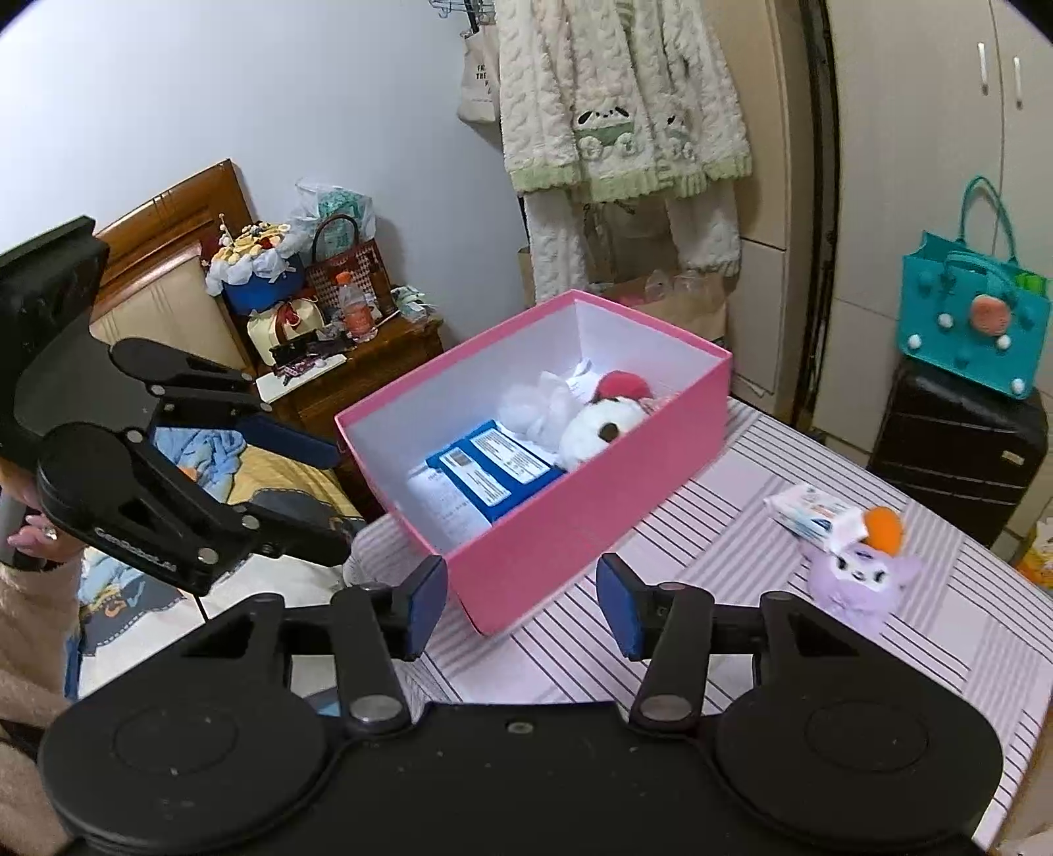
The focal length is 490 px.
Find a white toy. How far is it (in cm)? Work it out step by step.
Pixel: (605, 420)
Edge pixels: (558, 454), (633, 400)
Size in the image = √((633 - 558)² + (454 - 400)²) = 92 px
Physical size ≈ 7.9 cm
Distance from the camera = focal length · physical size / size in the image = 490 · 7.9 / 92 = 42.1 cm
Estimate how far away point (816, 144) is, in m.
0.557
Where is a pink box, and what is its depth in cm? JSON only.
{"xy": [502, 575], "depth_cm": 32.1}
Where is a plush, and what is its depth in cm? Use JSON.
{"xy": [861, 587], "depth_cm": 27.6}
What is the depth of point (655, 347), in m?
0.447
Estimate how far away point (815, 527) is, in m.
0.314
